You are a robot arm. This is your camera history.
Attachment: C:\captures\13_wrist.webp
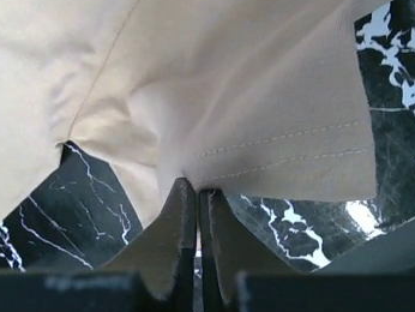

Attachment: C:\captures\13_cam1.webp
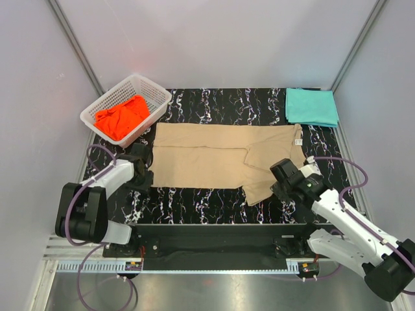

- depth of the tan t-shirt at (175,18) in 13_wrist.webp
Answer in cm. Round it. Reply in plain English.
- The tan t-shirt at (175,18) in 13_wrist.webp lies at roughly 23 cm from the camera.
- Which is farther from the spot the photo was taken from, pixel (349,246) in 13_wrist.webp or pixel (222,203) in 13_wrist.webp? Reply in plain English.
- In terms of distance to the camera, between pixel (349,246) in 13_wrist.webp and pixel (222,203) in 13_wrist.webp the larger belongs to pixel (349,246) in 13_wrist.webp.
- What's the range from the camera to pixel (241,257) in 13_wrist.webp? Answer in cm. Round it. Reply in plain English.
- From the lens, pixel (241,257) in 13_wrist.webp is about 9 cm away.
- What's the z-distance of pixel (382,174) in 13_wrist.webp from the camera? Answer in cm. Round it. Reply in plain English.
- Pixel (382,174) in 13_wrist.webp sits 23 cm from the camera.
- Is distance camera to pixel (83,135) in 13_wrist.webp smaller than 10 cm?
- no
